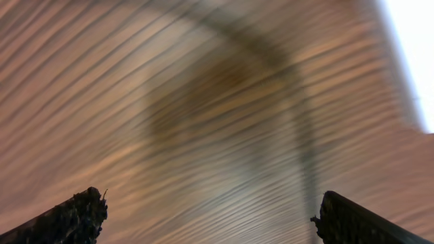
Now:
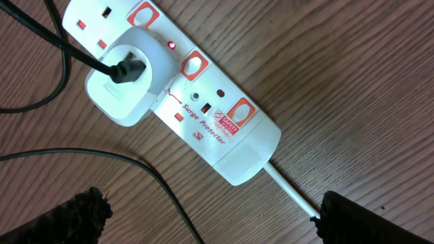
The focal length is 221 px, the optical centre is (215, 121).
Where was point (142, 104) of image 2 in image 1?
out of view
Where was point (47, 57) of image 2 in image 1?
out of view
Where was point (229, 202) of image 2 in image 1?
[367, 155]
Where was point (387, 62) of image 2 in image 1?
out of view
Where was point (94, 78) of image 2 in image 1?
out of view
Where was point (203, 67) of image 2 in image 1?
out of view
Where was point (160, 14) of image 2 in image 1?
out of view
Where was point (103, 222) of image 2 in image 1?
on the gripper
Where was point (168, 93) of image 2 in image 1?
out of view
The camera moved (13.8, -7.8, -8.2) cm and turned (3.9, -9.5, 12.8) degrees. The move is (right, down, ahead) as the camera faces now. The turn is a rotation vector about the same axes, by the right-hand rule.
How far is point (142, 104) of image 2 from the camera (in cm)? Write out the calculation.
Same point in image 1: out of view, so can't triangulate
Depth by eye ≈ 15.5 cm
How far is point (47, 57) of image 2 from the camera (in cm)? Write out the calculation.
Same point in image 1: out of view, so can't triangulate
Depth by eye ≈ 21.4 cm
